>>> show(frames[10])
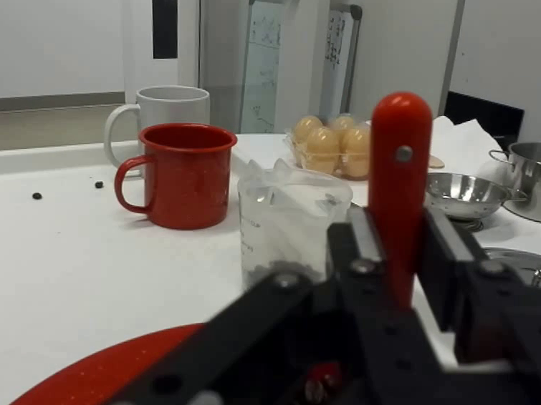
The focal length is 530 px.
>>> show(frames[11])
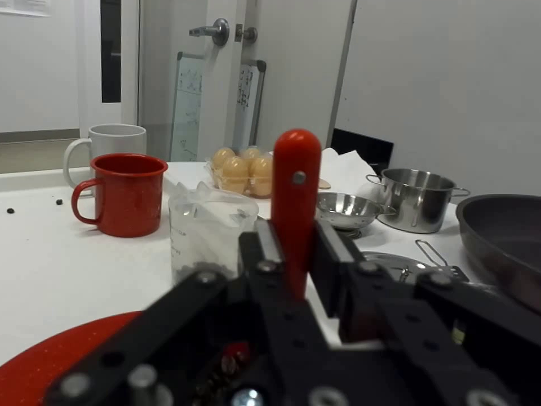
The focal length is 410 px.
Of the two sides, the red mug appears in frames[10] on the left.
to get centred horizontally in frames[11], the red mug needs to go right.
